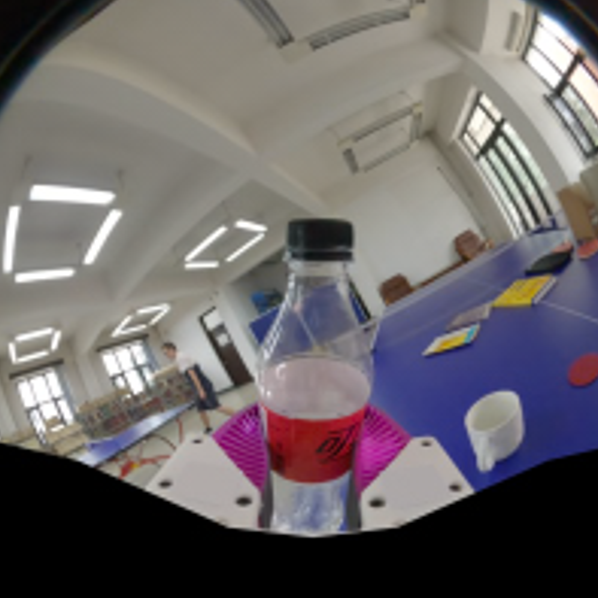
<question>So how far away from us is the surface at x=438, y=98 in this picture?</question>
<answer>12.1 ft.</answer>
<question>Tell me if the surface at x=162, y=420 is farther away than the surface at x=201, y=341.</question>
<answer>Nope.</answer>
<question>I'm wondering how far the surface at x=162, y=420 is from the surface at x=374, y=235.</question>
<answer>19.3 ft.</answer>
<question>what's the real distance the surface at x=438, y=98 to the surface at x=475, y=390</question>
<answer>19.6 ft.</answer>
